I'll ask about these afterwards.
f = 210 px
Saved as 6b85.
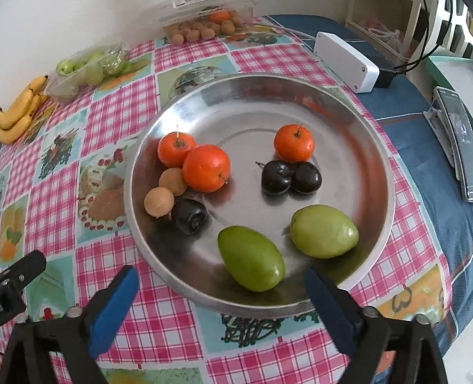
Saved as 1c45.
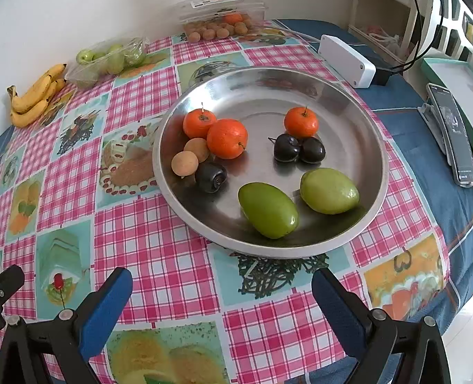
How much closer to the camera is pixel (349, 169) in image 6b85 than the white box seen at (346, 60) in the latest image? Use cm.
7.3
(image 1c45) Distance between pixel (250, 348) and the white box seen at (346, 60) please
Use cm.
38.9
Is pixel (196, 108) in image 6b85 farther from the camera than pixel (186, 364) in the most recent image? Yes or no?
Yes
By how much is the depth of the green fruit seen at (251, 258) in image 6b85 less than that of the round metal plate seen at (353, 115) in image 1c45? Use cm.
7.7
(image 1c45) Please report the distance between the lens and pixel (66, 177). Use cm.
23.1
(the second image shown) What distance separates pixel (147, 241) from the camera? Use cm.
18.3
